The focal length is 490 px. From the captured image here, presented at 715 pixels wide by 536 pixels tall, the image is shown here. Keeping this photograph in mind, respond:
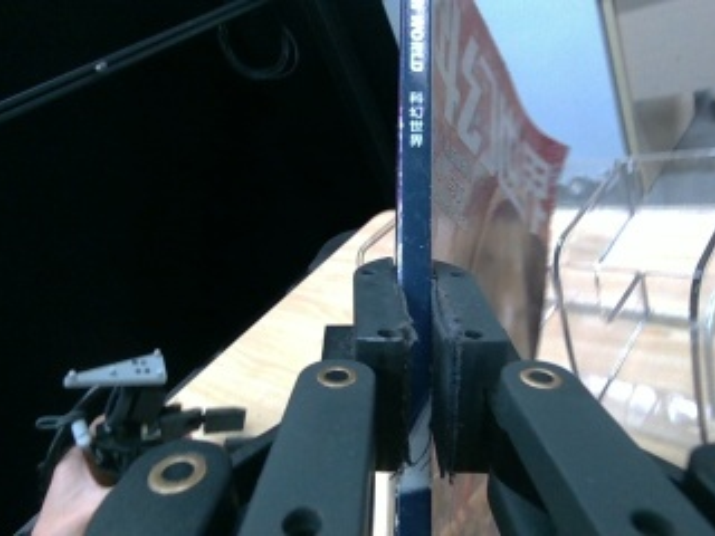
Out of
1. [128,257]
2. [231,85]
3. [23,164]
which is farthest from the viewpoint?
[231,85]

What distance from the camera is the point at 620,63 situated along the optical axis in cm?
142.7

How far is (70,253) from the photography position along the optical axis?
1.30m

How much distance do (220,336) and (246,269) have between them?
241mm

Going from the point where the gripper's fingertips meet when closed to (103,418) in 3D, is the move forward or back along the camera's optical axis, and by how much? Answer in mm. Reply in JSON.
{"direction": "forward", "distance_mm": 271}

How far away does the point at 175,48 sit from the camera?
1425mm

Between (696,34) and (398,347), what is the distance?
1615 millimetres

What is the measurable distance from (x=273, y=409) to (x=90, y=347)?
106.9 cm

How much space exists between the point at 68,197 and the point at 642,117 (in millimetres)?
1737

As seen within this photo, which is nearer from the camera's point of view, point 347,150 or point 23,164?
point 23,164

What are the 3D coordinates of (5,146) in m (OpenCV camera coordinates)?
(-0.851, -0.295, 1.180)

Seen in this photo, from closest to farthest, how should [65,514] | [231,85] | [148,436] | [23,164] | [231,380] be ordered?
[65,514] < [148,436] < [231,380] < [23,164] < [231,85]

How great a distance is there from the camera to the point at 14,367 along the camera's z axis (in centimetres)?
124.6

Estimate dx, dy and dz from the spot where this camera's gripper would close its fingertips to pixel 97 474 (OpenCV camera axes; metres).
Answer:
(-0.209, 0.151, 0.259)

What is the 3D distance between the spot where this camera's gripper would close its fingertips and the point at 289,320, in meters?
0.56

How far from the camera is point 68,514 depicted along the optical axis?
14.01 inches

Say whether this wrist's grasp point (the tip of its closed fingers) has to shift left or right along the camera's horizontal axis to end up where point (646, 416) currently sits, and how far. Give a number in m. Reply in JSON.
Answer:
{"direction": "right", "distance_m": 0.187}

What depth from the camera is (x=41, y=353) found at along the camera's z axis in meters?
1.28

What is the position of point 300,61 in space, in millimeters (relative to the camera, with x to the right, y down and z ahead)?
(-199, -725, 1702)

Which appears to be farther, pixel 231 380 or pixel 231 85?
pixel 231 85

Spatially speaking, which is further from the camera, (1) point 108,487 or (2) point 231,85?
(2) point 231,85

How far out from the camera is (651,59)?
1371mm

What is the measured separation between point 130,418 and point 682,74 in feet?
5.25

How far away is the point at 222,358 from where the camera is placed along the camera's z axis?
2.137ft

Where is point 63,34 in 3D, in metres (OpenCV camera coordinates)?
(-0.746, -0.594, 1.236)

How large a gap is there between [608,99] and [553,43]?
0.814ft

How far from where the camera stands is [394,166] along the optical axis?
6.109 feet
